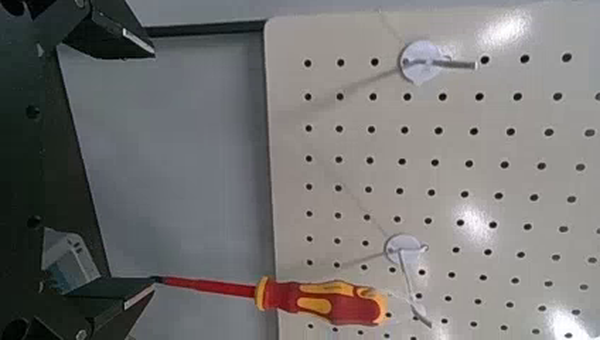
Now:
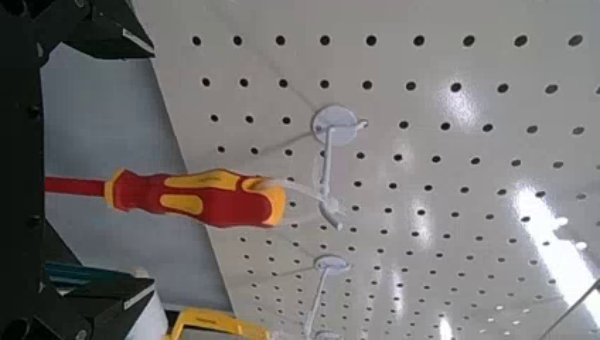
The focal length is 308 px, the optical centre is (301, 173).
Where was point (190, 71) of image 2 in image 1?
[299, 205]
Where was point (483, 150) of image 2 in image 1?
[520, 272]
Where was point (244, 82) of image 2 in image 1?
[338, 215]
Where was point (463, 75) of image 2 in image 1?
[497, 217]
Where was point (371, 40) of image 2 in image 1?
[431, 192]
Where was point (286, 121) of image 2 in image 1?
[365, 243]
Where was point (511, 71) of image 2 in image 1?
[533, 216]
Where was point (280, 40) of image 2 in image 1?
[368, 189]
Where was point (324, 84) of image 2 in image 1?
[397, 219]
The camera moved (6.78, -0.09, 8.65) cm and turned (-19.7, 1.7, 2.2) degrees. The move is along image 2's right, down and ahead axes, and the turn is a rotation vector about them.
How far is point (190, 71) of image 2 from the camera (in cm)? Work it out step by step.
In image 1: (299, 205)
Lens distortion: small
Corrected for the turn = (299, 205) rotated by (19.7, -1.7, -2.2) degrees = (289, 98)
Shift in x = 289 - 190 = 99 px
Pixels from centre = 289 - 301 = -12 px
Depth = (focal length · move right - pixels from centre · move ahead) / shift = (308 · 6.78 - (-12) · 8.65) / 99 = (2088.24 - (-103.8)) / 99 = 2192.04 / 99 = 22.1 cm
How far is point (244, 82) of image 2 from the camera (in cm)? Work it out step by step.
In image 1: (338, 215)
Lens distortion: small
Corrected for the turn = (338, 215) rotated by (19.7, -1.7, -2.2) degrees = (329, 107)
Shift in x = 329 - 244 = 85 px
Pixels from centre = 329 - 301 = 28 px
Depth = (focal length · move right - pixels from centre · move ahead) / shift = (308 · 6.78 - 28 · 8.65) / 85 = (2088.24 - 242.2) / 85 = 1846.04 / 85 = 21.7 cm
